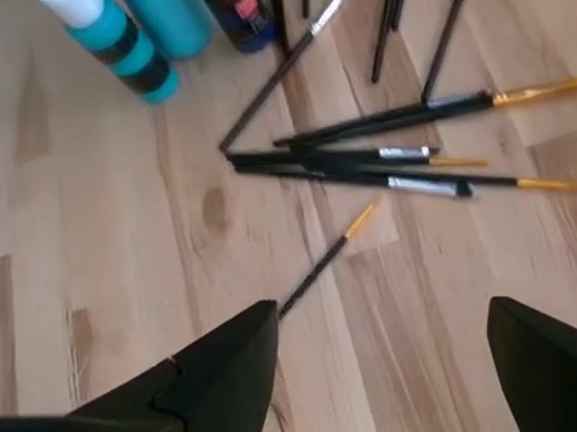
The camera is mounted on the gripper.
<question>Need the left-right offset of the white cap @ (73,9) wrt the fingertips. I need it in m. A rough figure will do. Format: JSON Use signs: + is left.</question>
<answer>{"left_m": 0.16}</answer>
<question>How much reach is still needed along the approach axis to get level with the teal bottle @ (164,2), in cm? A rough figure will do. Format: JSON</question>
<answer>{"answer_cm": 23}</answer>
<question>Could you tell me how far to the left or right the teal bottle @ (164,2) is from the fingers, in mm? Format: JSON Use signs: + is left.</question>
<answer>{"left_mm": 126}</answer>
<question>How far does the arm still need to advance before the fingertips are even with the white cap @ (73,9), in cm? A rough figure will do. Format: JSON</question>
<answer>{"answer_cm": 18}</answer>
